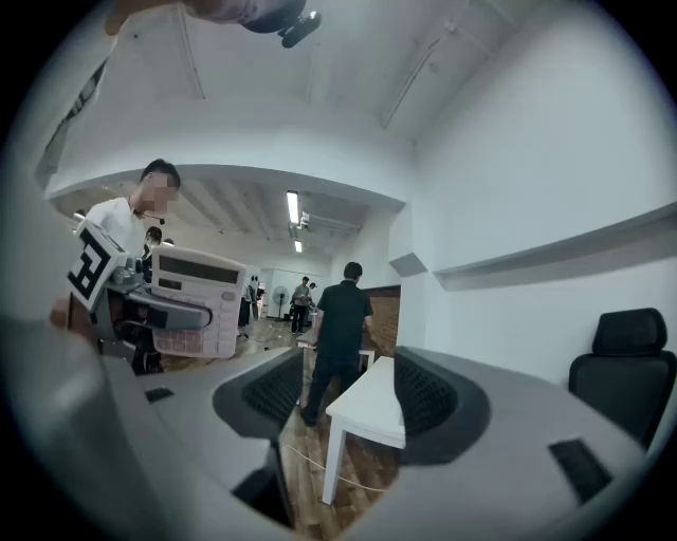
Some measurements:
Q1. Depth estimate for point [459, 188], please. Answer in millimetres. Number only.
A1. 981

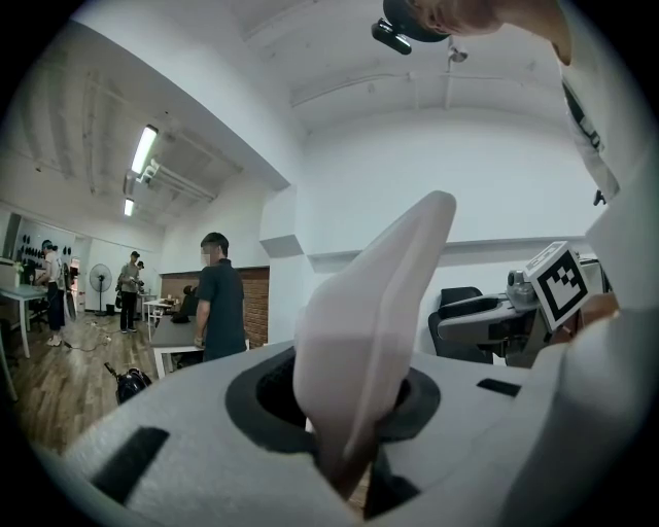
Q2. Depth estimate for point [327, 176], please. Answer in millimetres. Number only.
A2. 1433

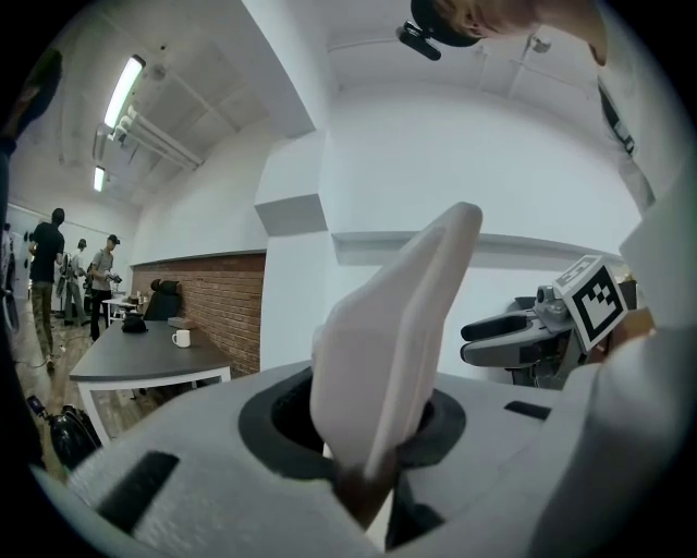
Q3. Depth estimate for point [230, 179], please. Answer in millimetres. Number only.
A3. 1276

